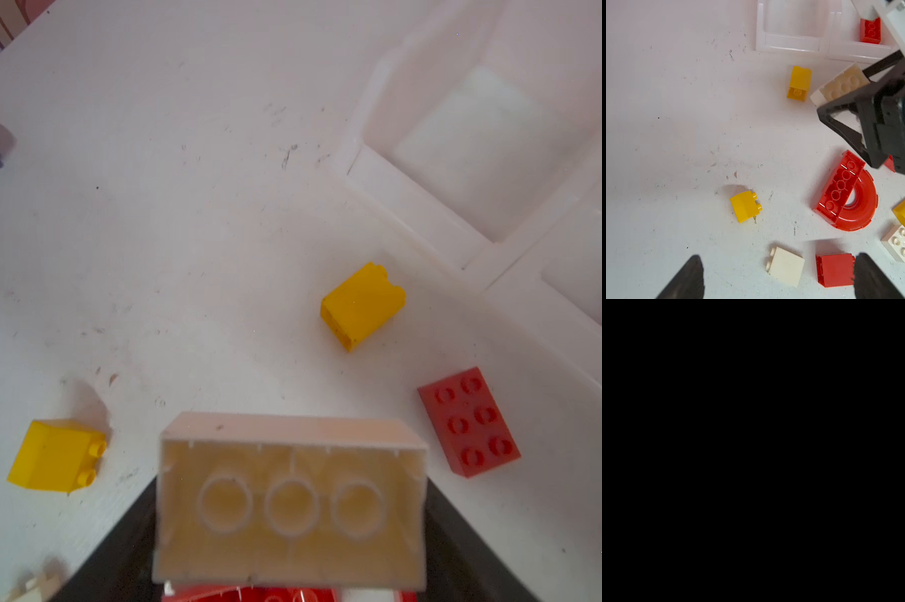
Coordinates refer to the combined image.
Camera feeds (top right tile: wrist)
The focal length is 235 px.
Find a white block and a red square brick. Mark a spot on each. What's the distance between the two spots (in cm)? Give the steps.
White block: at (787, 266), depth ≈ 28.9 cm
Red square brick: at (835, 269), depth ≈ 27.8 cm
Offset in the image plane ≈ 5.7 cm
Depth offset = 28.9 − 27.8 = 1.1 cm
Straight-line distance = √(offset in the image plane² + depth offset²) = √(5.7² + 1.1²) = 5.8 cm
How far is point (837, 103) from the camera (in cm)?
22.1
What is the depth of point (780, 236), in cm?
31.5
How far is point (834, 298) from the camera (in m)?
0.29
